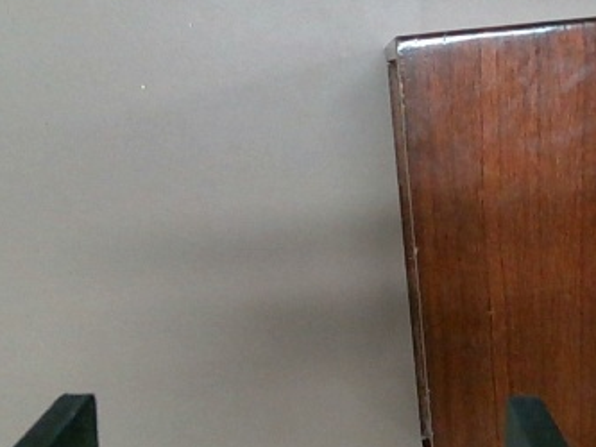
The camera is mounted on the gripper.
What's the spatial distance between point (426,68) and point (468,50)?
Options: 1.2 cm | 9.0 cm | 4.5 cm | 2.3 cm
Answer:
2.3 cm
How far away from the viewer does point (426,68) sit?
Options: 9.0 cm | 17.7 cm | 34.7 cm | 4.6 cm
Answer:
34.7 cm
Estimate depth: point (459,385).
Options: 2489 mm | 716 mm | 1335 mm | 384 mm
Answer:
384 mm
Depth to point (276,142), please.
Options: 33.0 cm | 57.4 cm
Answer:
57.4 cm
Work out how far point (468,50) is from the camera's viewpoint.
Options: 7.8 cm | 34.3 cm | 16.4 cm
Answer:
34.3 cm
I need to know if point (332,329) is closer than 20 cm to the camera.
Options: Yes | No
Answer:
No
